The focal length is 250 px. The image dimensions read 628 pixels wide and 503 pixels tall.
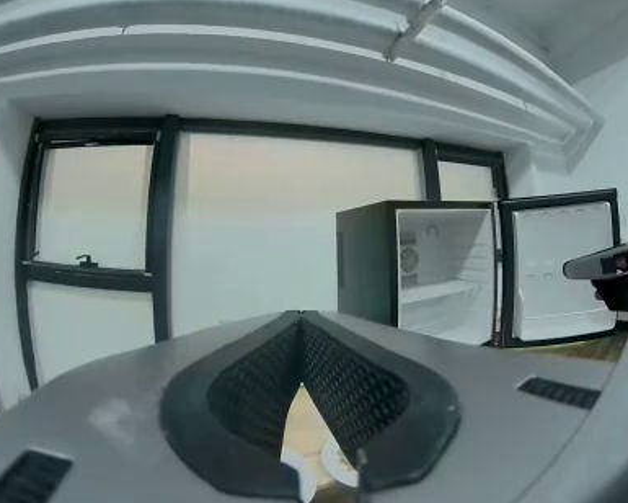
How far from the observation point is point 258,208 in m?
1.296

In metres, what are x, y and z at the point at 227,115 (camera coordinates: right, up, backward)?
(-0.462, 0.713, -1.124)

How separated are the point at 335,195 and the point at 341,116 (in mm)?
453

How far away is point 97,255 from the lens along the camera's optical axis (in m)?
1.060

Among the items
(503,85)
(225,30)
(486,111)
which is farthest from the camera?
(486,111)

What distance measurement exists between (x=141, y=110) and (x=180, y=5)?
625mm

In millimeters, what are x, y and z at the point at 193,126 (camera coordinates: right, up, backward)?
(-663, 660, -1128)

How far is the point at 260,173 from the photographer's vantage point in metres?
1.288

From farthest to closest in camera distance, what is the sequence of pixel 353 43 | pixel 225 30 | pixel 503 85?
pixel 503 85
pixel 353 43
pixel 225 30

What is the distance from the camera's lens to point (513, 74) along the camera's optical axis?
40.57 inches

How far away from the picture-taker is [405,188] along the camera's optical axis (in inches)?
61.25

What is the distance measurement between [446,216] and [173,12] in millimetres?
1240

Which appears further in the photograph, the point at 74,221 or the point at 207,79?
the point at 74,221

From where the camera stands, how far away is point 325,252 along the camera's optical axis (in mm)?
1409

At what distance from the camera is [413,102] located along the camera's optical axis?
1209 millimetres

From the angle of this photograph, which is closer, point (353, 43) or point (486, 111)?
point (353, 43)

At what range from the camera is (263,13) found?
64.7 cm

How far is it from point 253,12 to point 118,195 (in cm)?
112.0

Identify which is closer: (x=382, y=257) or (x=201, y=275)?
(x=382, y=257)

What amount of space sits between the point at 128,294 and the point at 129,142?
814mm

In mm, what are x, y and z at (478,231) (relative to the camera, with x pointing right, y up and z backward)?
(535, 45, -735)

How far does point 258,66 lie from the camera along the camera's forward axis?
3.103 ft

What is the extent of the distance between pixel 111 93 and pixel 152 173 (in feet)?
1.502
